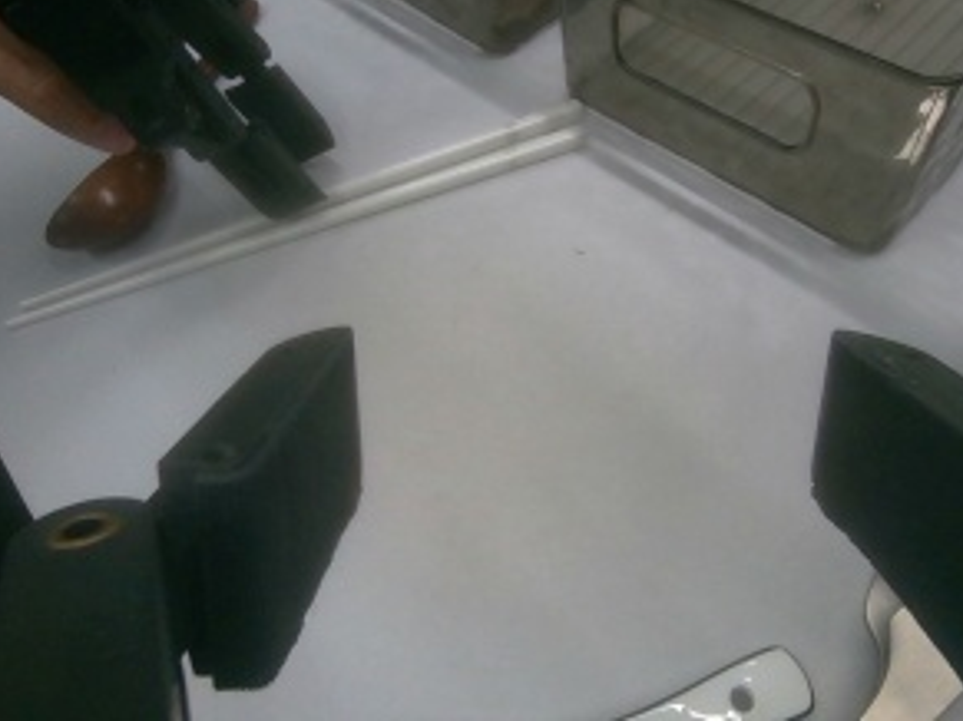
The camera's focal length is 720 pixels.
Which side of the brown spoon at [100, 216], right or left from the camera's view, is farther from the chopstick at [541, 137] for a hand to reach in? left
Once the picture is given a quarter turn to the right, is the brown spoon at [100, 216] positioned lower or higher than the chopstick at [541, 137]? higher
